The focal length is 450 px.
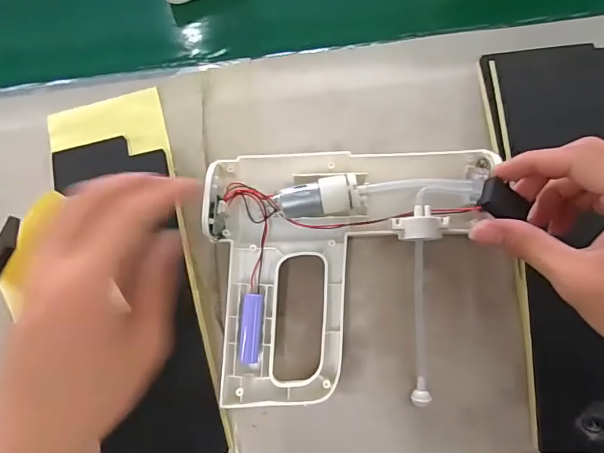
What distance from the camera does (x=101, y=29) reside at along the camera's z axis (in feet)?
1.802

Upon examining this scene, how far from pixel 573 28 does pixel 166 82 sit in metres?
0.342

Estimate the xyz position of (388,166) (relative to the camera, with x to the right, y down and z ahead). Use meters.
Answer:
(0.067, -0.047, 0.351)

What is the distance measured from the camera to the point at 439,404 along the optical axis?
1.110ft

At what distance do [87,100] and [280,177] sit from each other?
0.181 metres

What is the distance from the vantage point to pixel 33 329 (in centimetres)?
19.8

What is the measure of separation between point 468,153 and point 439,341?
145 millimetres

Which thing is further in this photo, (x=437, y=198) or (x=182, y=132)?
(x=182, y=132)

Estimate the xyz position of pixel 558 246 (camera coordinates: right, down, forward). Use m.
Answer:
(0.141, 0.011, 0.249)

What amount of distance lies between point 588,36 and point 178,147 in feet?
1.147

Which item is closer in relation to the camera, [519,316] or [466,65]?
[519,316]

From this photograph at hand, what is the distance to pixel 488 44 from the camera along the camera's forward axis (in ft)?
1.220

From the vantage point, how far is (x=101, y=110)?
1.260 ft

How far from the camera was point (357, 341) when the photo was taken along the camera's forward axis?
0.351 m

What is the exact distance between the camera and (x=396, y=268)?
1.167 ft

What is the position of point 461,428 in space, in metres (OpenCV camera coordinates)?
(0.118, 0.149, 0.334)

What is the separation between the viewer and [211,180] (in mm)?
321

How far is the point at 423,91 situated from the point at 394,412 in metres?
0.253

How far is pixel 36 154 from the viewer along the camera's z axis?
1.235 feet

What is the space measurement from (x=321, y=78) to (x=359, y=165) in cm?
8.6

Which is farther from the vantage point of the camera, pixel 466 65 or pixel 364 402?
pixel 466 65
